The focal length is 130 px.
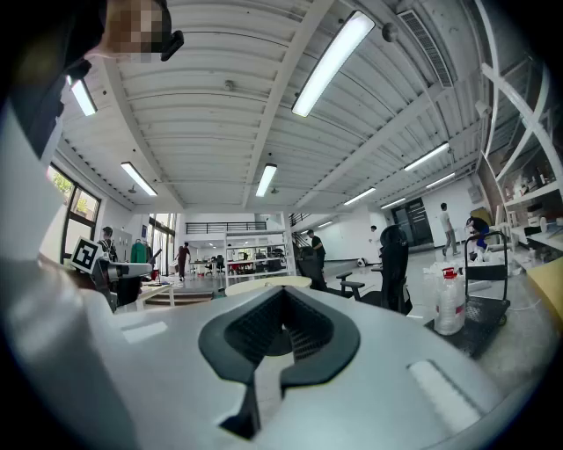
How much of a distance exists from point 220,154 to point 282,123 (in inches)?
46.66

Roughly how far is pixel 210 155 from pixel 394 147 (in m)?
3.664

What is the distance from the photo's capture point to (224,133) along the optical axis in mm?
1640

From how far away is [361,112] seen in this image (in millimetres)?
1479

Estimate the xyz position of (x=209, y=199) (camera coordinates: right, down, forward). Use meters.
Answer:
(-2.255, -0.622, 3.556)

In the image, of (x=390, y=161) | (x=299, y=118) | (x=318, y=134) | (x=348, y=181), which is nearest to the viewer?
(x=299, y=118)

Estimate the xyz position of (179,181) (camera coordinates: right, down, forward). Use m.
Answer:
(-2.350, -0.867, 2.370)

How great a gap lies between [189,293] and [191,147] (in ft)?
11.077

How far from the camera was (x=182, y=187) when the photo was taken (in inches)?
105.86

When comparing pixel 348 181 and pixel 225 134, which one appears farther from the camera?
pixel 348 181

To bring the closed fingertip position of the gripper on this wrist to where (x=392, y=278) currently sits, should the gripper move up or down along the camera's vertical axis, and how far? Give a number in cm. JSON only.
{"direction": "down", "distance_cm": 38.6}

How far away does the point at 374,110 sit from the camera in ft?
4.638

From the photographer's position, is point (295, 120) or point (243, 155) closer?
point (295, 120)

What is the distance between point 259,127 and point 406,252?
2.249 metres

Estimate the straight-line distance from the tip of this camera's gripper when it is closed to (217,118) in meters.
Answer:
2.115

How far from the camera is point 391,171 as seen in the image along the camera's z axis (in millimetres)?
3094

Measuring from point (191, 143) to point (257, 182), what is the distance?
1702mm

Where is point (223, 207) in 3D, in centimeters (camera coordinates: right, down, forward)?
(-199.4, -41.6, 391.7)

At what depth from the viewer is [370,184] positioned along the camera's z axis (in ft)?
12.316

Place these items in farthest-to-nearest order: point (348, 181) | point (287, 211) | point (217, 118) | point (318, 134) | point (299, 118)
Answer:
point (287, 211)
point (348, 181)
point (318, 134)
point (299, 118)
point (217, 118)

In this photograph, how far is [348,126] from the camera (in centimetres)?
175.4

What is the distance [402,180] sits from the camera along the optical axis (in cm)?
347.2

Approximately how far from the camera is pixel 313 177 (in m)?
3.205

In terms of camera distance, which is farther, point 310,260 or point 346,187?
point 346,187

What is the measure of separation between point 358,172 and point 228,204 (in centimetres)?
391.0

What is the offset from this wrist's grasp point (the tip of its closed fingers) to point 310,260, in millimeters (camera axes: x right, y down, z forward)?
(279, 403, 1368)

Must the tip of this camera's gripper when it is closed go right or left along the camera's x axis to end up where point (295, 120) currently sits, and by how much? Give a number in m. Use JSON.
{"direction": "right", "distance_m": 0.131}
